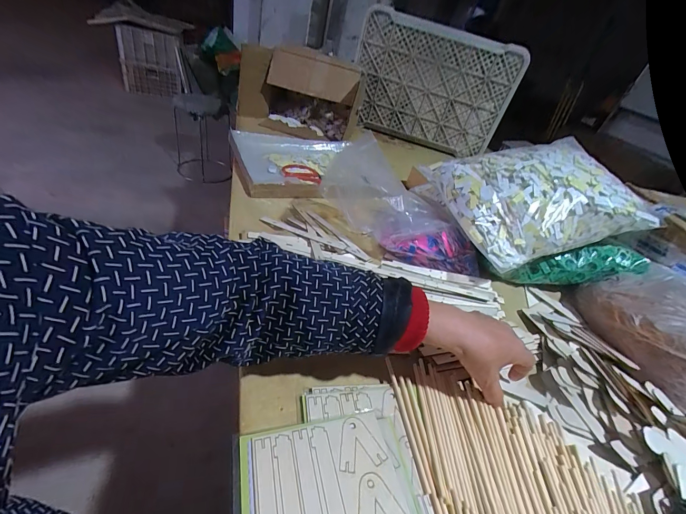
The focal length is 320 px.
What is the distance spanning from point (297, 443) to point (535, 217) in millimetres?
503

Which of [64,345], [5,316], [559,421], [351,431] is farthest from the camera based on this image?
[559,421]

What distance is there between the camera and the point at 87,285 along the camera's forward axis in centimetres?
19.1

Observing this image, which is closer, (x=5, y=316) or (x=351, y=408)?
(x=5, y=316)

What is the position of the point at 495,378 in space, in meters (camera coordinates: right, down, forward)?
(0.168, 0.134, 0.355)

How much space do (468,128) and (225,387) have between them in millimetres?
1232

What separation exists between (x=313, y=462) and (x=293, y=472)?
20mm

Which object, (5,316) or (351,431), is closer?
(5,316)

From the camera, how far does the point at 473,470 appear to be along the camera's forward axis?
32.3 centimetres

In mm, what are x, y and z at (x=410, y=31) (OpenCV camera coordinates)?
(227, -755, 1074)

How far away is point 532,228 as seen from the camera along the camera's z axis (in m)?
0.55

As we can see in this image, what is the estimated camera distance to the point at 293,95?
1.09 meters

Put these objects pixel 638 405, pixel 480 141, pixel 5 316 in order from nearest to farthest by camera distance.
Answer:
1. pixel 5 316
2. pixel 638 405
3. pixel 480 141

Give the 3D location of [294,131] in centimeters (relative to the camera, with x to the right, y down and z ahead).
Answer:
(-16.3, -42.0, 107.2)

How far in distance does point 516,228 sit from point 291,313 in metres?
0.43

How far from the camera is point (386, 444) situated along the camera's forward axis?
1.085ft

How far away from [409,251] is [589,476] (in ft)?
1.21

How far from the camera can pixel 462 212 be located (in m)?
0.57

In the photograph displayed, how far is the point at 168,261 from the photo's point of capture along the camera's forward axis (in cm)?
23.3

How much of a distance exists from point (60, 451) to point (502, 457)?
110.3 cm

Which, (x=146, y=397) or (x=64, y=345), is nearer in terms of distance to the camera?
(x=64, y=345)

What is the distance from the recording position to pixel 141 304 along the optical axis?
0.21 meters

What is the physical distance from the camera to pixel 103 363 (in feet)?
0.70
